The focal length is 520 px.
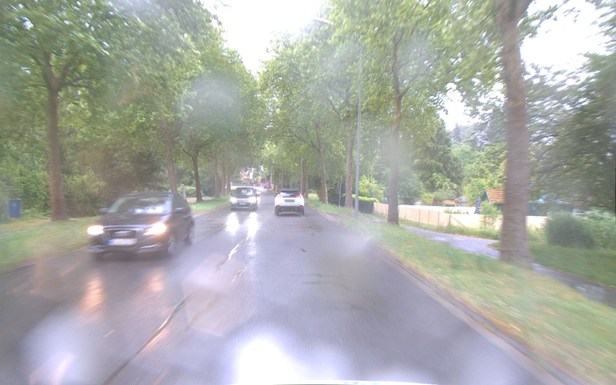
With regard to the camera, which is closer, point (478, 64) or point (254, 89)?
point (478, 64)

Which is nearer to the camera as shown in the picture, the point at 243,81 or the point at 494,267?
the point at 494,267

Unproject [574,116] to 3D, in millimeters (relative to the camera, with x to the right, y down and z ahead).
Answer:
(8789, -2343, 17433)

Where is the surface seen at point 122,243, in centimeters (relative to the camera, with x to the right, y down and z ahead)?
(-423, 114, 1151)

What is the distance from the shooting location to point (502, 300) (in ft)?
22.1

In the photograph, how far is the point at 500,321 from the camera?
6029 millimetres

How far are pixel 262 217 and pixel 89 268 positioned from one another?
17984mm

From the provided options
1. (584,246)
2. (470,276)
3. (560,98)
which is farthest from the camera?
(584,246)

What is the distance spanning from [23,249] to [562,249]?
2216 centimetres

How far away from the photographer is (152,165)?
61171 millimetres

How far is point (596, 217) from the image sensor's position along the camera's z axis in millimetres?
26533

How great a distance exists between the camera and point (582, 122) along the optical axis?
17.5m

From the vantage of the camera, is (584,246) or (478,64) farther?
(584,246)

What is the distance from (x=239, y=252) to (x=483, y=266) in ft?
19.2

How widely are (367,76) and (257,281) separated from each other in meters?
21.5

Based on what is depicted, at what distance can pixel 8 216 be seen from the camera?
105 feet

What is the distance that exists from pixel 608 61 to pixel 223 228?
14235 mm

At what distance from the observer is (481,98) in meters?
24.0

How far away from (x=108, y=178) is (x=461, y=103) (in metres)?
41.2

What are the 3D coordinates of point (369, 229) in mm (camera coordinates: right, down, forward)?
(1934, 1332, 17858)

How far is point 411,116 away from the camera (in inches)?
1466

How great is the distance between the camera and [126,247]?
1153 cm

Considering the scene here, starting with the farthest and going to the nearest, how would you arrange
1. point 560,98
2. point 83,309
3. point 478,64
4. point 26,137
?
point 26,137, point 560,98, point 478,64, point 83,309
